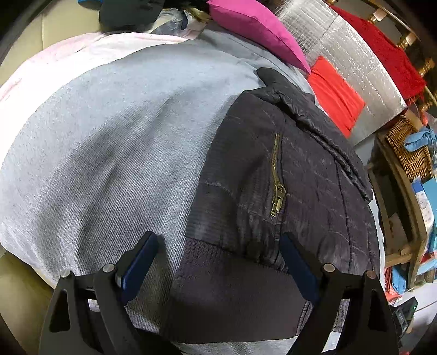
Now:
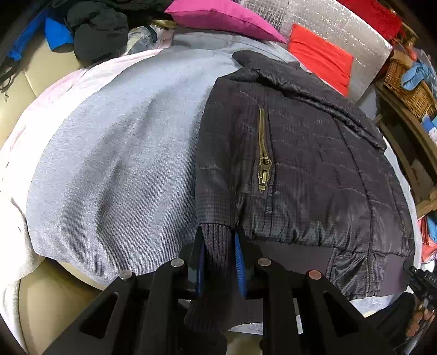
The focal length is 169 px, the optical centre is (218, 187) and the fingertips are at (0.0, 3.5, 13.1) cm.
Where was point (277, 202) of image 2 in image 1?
[284, 232]
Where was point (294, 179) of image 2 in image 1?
[299, 213]
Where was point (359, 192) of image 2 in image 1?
[344, 237]
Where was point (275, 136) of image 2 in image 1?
[285, 166]
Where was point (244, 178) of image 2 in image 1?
[259, 201]
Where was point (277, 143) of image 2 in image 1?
[286, 174]
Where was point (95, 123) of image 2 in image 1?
[95, 103]
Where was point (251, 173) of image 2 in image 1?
[266, 197]
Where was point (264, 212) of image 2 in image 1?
[273, 238]
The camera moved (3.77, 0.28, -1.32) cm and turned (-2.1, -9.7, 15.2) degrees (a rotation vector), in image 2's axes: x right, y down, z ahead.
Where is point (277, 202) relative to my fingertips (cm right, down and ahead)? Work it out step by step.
Same point in image 1: (284, 232)
Lens distortion: too large to triangulate
Depth by eye ≈ 14.4 cm
Right of the camera ≈ 5.3 cm
Down from the camera ≈ 1.4 cm
From the fingertips = (right, down, depth) - fingertips = (5.3, 1.4, 14.4) - (0.0, 3.5, 13.1) = (5.3, -2.1, 1.3) cm
Is that point where the fingertips would close? no
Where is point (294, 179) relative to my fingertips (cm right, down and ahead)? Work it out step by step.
Same point in image 1: (299, 213)
Lens distortion: too large to triangulate
Depth by eye ≈ 15.9 cm
Right of the camera ≈ 7.7 cm
Down from the camera ≈ -0.7 cm
From the fingertips = (right, down, depth) - fingertips = (7.7, -0.7, 15.9) - (0.0, 3.5, 13.1) = (7.7, -4.2, 2.8) cm
Is that point where the fingertips would close? no
